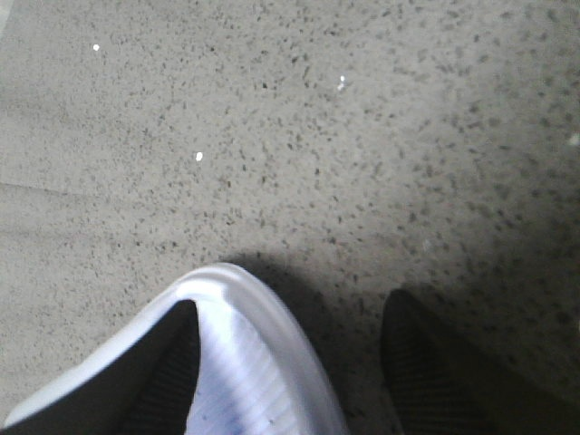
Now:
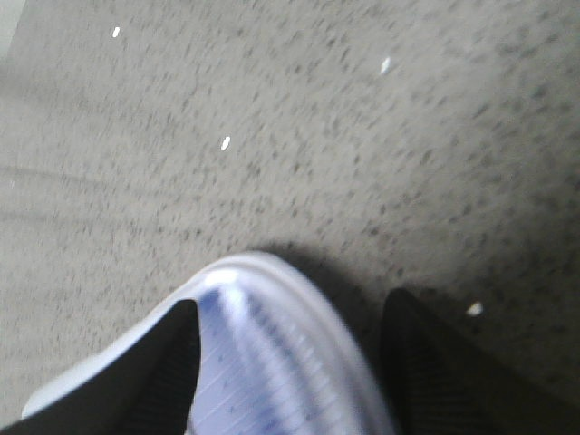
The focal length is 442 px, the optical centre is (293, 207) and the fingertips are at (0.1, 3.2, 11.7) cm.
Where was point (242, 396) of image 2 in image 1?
[213, 404]
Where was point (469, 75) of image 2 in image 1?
[414, 93]
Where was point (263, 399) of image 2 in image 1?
[231, 406]
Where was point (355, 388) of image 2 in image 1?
[307, 392]
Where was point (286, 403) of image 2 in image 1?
[252, 409]
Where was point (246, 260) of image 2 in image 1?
[217, 271]
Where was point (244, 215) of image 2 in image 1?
[216, 226]
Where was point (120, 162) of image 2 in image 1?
[100, 176]
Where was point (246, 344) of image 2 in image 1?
[216, 352]
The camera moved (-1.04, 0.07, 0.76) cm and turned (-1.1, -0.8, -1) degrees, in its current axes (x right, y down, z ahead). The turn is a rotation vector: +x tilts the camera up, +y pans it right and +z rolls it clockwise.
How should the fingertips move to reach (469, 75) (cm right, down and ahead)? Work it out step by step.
Same point in image 1: (414, 93)
Lens distortion: small
Corrected for the turn = (414, 93) rotated by (1.1, 0.8, 1) degrees = (423, 86)
Disparity in x = 423 - 469 = -46 px
Pixels from centre = 423 - 293 = 130 px
Depth = (focal length · move right - pixels from centre · move ahead) / disparity = (442 · (-1.04) - 130 · 0.76) / (-46) = (-459.68 - 98.8) / (-46) = -558.48 / (-46) = 12.1 cm
Right of the camera = (x - centre x) · depth / focal length = (469 - 293) · 12.1 / 442 = 4.8 cm
Down from the camera = (y - centre y) · depth / focal length = (75 - 207) · 12.1 / 442 = -3.6 cm
Offset = (right, down, depth) - fingertips = (4.8, -3.6, 12.1) - (0.1, 3.2, 11.7) = (4.7, -6.8, 0.4) cm
Would the fingertips close on that exact spot? no
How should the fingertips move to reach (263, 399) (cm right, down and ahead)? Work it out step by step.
Same point in image 1: (231, 406)
Lens distortion: small
Corrected for the turn = (231, 406) rotated by (1.1, 0.8, 1) degrees = (234, 394)
Disparity in x = 234 - 263 = -29 px
Pixels from centre = 234 - 293 = -59 px
Depth = (focal length · move right - pixels from centre · move ahead) / disparity = (442 · (-1.04) - (-59) · 0.76) / (-29) = (-459.68 - (-44.84)) / (-29) = -414.84 / (-29) = 14.3 cm
Right of the camera = (x - centre x) · depth / focal length = (263 - 293) · 14.3 / 442 = -1.0 cm
Down from the camera = (y - centre y) · depth / focal length = (399 - 207) · 14.3 / 442 = 6.2 cm
Offset = (right, down, depth) - fingertips = (-1.0, 6.2, 14.3) - (0.1, 3.2, 11.7) = (-1.1, 3.0, 2.6) cm
Would the fingertips close on that exact spot? no
